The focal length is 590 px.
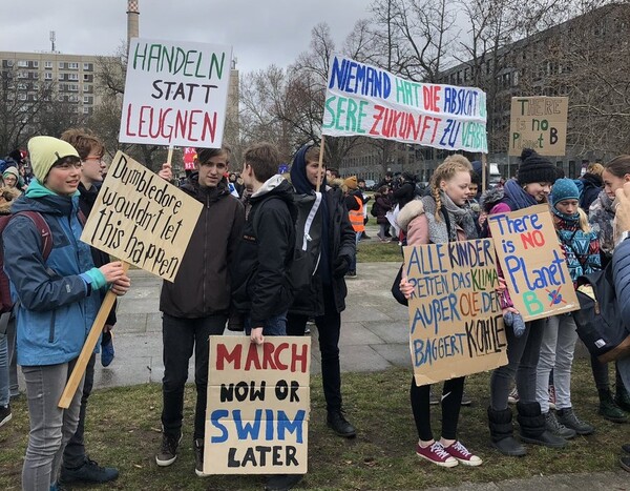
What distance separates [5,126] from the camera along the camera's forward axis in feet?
165

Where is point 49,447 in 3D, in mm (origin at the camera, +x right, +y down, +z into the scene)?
(-1352, 1028, 3004)

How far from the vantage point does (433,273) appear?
12.9 feet

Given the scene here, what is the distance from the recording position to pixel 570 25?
14.2 m

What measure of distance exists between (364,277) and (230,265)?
7.78 metres

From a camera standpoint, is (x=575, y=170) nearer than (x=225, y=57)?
No

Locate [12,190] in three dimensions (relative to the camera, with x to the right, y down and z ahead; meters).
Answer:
(-2.35, -0.42, 4.56)

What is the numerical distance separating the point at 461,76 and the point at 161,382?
51804mm

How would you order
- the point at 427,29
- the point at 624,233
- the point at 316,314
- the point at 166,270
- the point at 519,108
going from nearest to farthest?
the point at 624,233 < the point at 166,270 < the point at 316,314 < the point at 519,108 < the point at 427,29

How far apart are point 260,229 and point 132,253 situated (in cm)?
75

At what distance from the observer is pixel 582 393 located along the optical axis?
536cm

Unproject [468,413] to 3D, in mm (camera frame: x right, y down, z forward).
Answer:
(1272, 1389, 4871)

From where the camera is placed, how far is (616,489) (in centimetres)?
363

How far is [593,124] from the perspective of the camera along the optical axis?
1297 centimetres

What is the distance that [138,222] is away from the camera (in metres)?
3.41

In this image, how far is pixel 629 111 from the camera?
1226 centimetres

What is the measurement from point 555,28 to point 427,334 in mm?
14126

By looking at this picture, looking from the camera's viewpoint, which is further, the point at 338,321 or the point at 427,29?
the point at 427,29

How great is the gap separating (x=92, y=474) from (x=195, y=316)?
1151 millimetres

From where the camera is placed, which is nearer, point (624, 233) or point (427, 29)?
point (624, 233)

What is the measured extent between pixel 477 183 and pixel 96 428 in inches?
184

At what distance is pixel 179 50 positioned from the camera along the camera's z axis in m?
3.90

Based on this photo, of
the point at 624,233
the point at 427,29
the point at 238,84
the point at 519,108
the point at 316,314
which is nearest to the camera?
the point at 624,233
